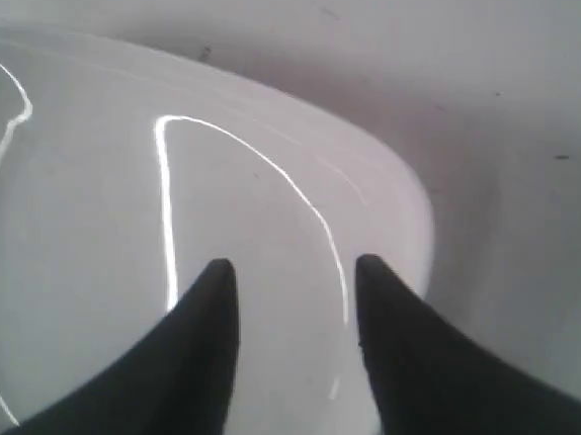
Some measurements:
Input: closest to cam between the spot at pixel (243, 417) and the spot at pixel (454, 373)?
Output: the spot at pixel (454, 373)
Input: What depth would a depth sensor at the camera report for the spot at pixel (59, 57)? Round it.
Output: about 24cm
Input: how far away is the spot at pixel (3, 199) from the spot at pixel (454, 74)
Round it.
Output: about 23cm
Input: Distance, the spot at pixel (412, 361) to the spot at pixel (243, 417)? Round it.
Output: about 17cm
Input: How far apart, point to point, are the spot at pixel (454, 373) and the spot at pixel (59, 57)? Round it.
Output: about 24cm
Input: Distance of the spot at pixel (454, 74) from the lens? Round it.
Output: about 19cm
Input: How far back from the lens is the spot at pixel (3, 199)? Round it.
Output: about 26cm
